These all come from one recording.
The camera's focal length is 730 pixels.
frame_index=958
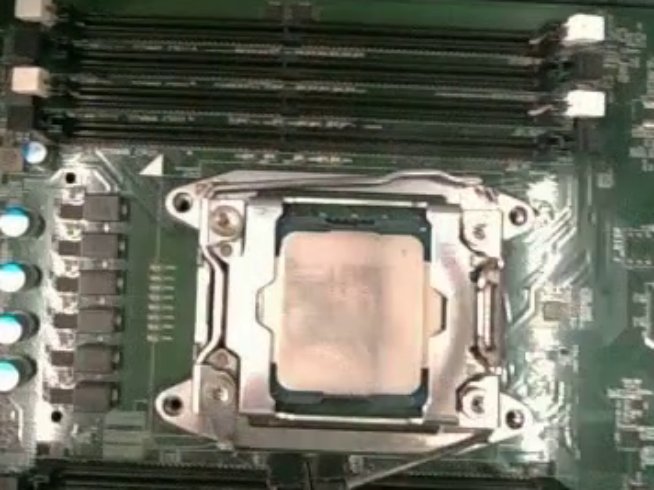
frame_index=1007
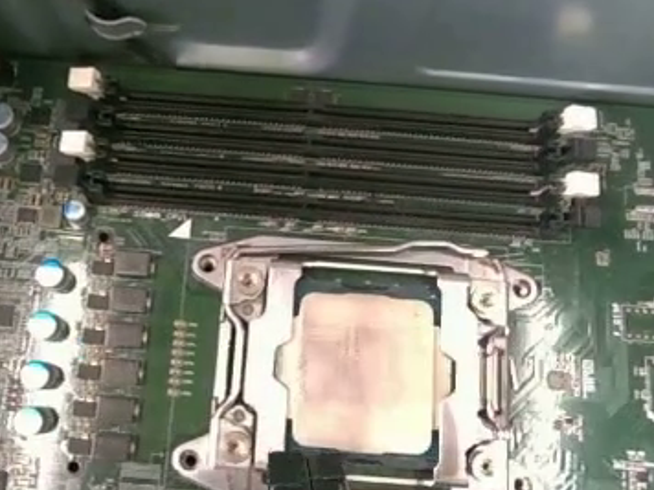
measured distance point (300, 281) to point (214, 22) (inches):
3
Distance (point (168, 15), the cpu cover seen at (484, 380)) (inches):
5
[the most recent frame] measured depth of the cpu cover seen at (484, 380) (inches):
8
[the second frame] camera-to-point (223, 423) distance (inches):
8
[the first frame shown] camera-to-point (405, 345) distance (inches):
8
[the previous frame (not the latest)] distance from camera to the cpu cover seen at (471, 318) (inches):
8
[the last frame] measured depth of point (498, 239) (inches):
9
